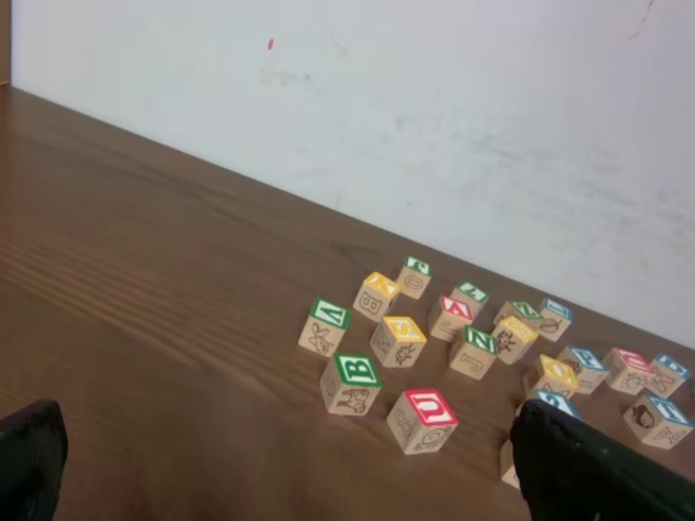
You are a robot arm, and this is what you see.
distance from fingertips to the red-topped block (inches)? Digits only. 9.3
